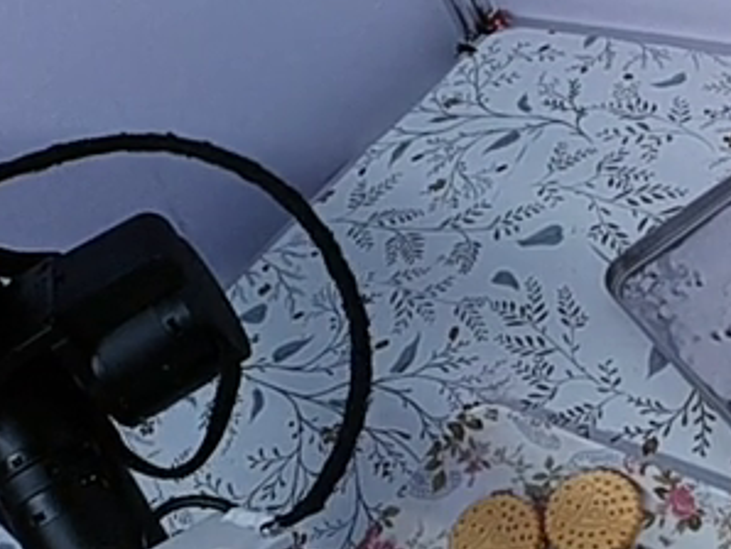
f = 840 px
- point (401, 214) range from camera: 621 mm
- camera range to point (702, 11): 589 mm
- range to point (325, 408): 523 mm
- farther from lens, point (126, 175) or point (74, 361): point (126, 175)
